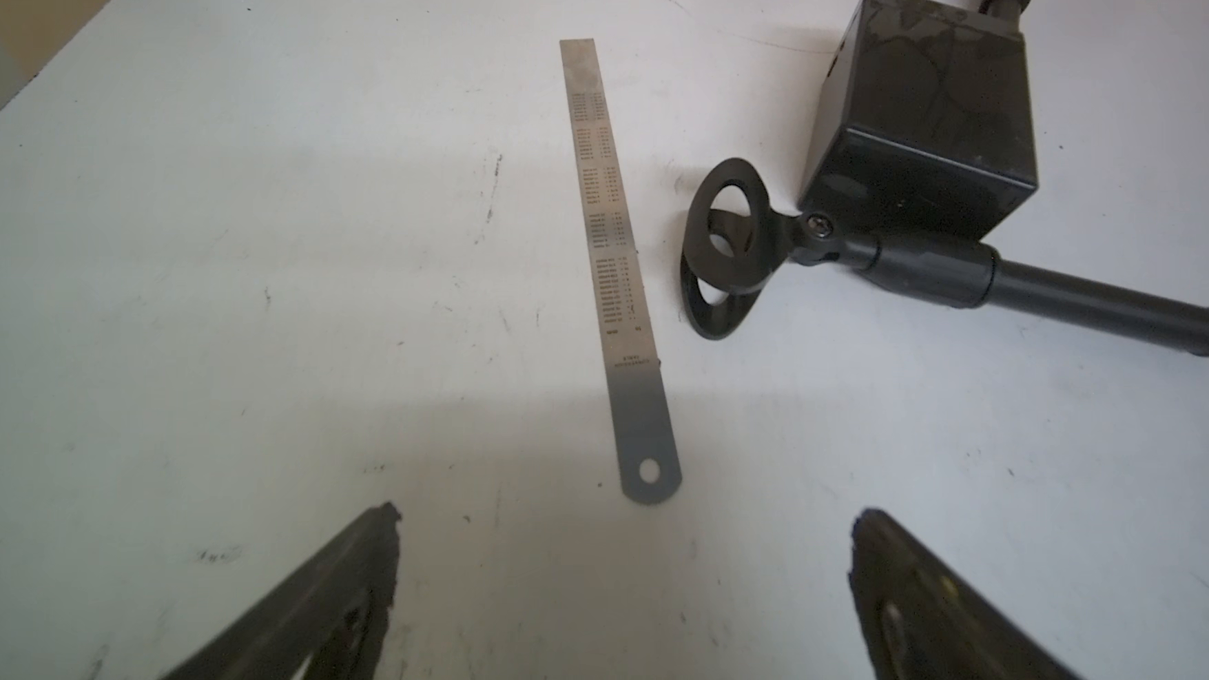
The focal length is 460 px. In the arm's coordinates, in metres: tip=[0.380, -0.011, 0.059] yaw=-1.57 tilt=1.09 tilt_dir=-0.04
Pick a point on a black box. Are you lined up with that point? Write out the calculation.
Black box: at (925, 130)
Spot straight below the gripper: (615, 559)
Gap right in the image ≈ 0.110 m
Gap up in the image ≈ 0.124 m
Image right, in the arm's axes = (cos(yaw), sin(yaw)) = (cos(-1.57), sin(-1.57)) = (0.001, -1.000)
Image up, in the arm's axes = (-sin(yaw), cos(yaw)) = (1.000, 0.001)
Move = gap right × image right + gap up × image up = 0.110 × (0.001, -1.000) + 0.124 × (1.000, 0.001) = (0.124, -0.110) m
Target = tip + move = (0.380, -0.011) + (0.124, -0.110) = (0.504, -0.121) m
Distance to move = √(0.124² + (-0.110)²) = 0.166 m
Lined up (within 0.02 m)? 0.166 ≥ 0.02, so no
